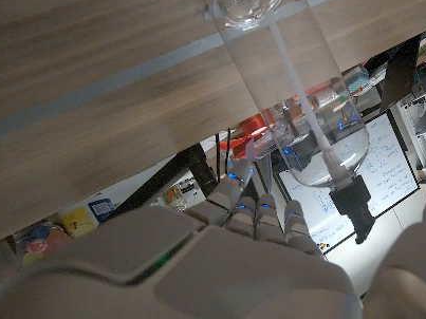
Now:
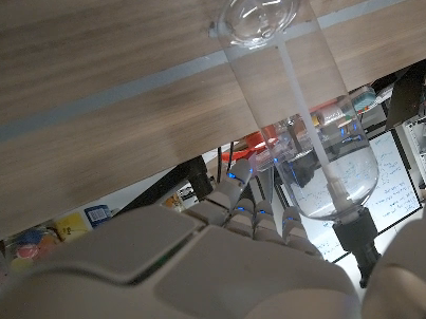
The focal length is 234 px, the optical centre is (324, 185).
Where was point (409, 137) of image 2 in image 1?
[405, 119]
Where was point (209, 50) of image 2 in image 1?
[205, 32]
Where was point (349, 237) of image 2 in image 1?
[344, 201]
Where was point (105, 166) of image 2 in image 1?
[109, 155]
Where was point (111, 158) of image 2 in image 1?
[115, 147]
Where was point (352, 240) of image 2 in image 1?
[347, 204]
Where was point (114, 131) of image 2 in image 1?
[118, 118]
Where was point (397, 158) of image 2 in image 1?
[394, 141]
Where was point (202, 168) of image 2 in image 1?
[201, 154]
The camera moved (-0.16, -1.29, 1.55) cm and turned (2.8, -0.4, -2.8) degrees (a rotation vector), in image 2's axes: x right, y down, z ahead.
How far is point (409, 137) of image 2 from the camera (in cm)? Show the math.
Match in image 1: (405, 119)
Lens distortion: small, but non-square pixels can throw off triangulation
Depth ≈ 228.9 cm
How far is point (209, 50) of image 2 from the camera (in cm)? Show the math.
Match in image 1: (205, 32)
Lens distortion: small, but non-square pixels can throw off triangulation
Depth ≈ 18.1 cm
